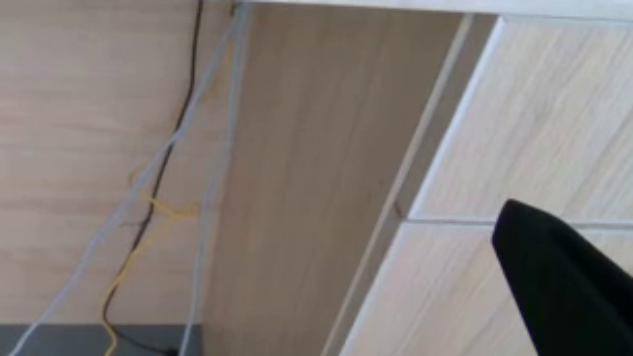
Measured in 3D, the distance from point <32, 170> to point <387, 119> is 68.4 centimeters.
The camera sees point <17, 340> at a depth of 115.3 centimeters.
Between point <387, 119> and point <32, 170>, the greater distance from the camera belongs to point <32, 170>.
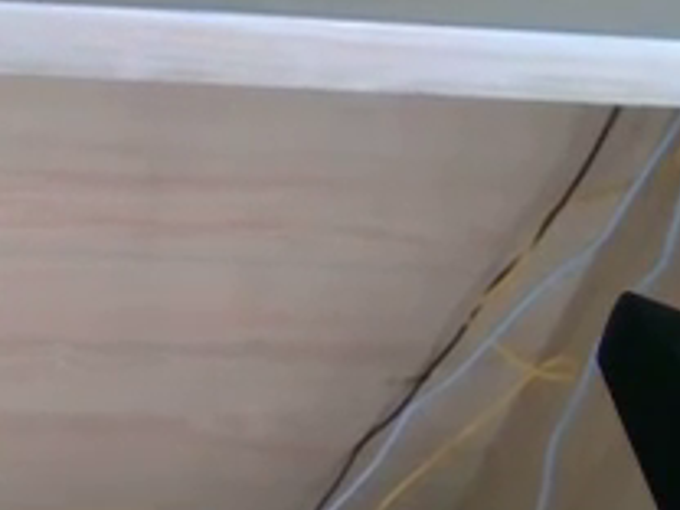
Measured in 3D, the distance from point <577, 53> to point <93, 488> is 97.6 centimeters.
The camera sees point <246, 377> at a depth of 108.1 centimeters.
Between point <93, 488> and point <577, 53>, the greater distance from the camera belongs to point <93, 488>.
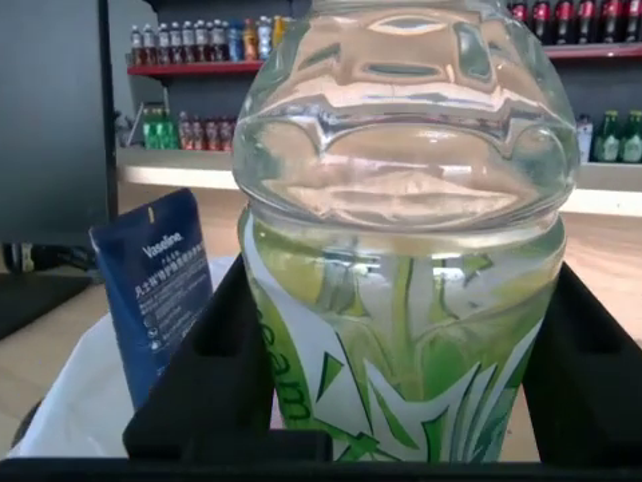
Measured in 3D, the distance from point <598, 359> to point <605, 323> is 1.1 centimeters.
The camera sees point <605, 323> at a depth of 8.2 centimeters.
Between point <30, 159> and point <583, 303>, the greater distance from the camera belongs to point <30, 159>.
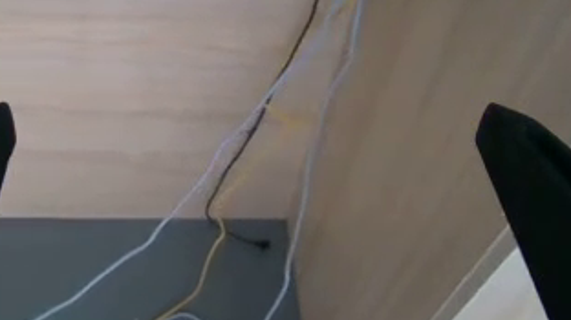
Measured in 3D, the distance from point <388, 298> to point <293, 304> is 42.0 centimeters.
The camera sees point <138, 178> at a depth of 116.9 centimeters.
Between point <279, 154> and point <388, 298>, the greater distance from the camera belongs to point <279, 154>.
